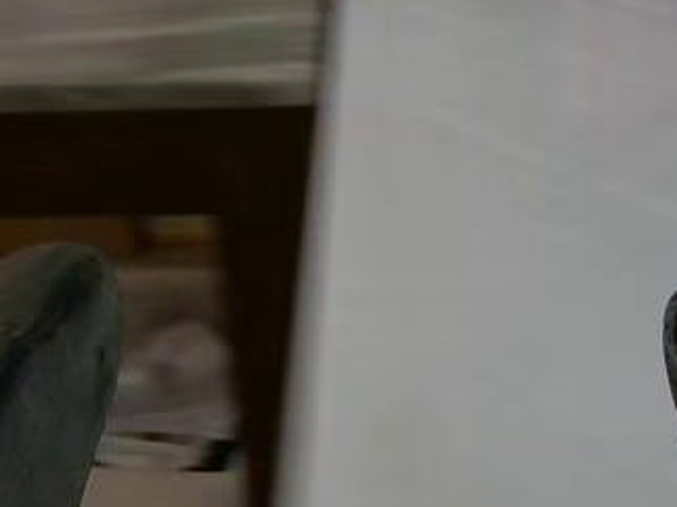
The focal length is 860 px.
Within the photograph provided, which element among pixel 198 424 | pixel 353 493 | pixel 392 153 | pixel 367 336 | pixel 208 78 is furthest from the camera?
pixel 198 424

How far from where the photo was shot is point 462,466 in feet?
0.624

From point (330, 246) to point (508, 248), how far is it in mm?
57

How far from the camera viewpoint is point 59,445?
81 mm

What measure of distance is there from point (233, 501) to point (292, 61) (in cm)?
61.4

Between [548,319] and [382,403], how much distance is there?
2.30 inches

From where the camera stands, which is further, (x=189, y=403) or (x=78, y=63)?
(x=189, y=403)

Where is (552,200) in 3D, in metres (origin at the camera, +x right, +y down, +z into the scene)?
(0.074, -0.019, 0.299)

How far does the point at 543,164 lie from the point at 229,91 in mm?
168

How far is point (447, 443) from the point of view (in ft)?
0.646

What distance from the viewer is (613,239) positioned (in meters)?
0.275

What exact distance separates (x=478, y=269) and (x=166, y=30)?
0.949 ft

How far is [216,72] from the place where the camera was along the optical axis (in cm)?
42.4

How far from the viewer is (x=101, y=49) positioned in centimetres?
45.4

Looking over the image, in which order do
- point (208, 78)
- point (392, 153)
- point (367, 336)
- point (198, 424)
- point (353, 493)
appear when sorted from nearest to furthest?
point (353, 493), point (367, 336), point (392, 153), point (208, 78), point (198, 424)

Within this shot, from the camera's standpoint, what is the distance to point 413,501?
0.182m

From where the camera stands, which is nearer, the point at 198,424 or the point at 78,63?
the point at 78,63

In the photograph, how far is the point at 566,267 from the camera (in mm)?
262

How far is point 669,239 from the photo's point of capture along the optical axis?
274mm

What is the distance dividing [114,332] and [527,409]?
13.1 centimetres

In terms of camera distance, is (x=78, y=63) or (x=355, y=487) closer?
(x=355, y=487)

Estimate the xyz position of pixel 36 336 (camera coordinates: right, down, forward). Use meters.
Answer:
(-0.027, 0.007, 0.077)

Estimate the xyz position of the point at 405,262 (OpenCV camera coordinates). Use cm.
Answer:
(2.1, 0.3, 26.6)
